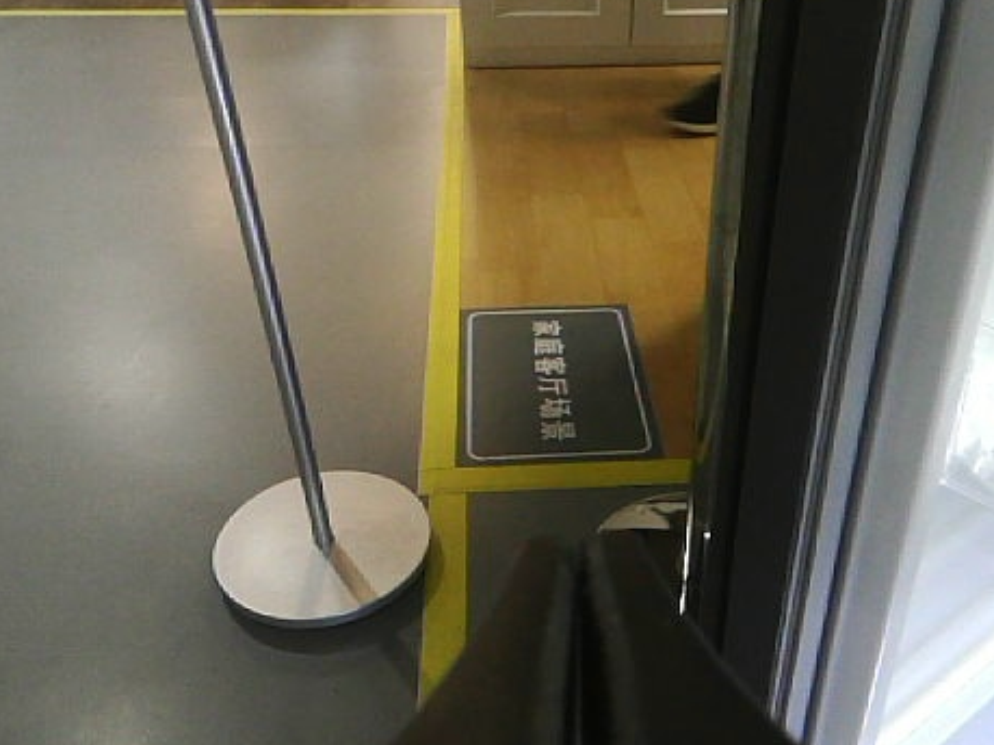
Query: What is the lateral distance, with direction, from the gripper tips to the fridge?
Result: 16.2 cm right
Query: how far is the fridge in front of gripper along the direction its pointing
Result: 30.7 cm
